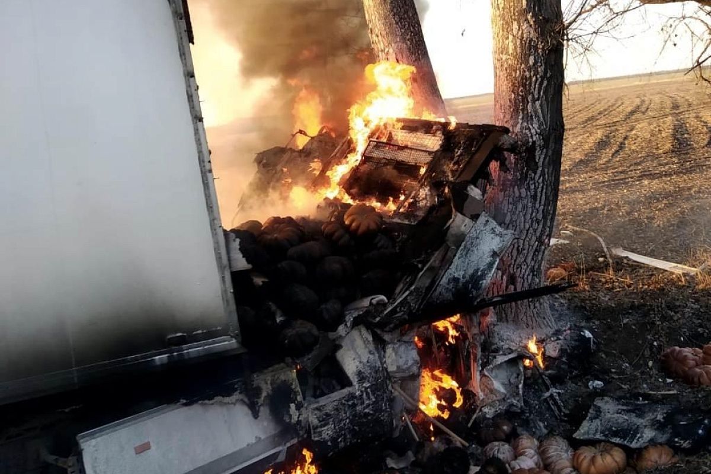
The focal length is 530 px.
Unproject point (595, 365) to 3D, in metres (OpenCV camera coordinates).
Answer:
(2.91, 1.57, 6.39)

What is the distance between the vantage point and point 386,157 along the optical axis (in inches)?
233

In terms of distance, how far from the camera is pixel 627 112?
1192 inches

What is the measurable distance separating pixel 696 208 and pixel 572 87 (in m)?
31.6

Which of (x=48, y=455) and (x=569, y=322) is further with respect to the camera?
(x=569, y=322)

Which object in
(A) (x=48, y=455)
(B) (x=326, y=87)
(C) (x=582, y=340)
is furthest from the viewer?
(B) (x=326, y=87)

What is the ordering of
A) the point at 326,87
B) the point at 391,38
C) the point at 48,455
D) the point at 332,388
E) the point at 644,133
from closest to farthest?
the point at 48,455
the point at 332,388
the point at 391,38
the point at 326,87
the point at 644,133

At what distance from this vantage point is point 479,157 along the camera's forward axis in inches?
208

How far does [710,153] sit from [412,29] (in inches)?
551

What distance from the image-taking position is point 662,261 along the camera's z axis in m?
9.01

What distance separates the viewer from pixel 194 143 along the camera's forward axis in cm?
327

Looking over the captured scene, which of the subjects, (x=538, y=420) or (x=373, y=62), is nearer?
(x=538, y=420)

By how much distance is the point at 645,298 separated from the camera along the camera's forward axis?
759cm

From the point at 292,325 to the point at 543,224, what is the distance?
12.8ft

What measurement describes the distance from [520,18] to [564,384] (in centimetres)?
422

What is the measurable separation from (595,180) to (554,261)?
7.82 m

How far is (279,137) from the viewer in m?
10.2

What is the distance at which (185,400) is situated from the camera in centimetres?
340

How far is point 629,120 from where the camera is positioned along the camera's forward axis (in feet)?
87.8

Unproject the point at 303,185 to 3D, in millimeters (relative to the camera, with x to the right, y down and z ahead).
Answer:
(-661, -661, 6703)

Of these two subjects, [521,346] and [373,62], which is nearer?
[521,346]

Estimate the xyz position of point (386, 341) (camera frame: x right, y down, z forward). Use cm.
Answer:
(26, 88, 441)

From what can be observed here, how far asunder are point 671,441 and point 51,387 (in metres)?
4.91
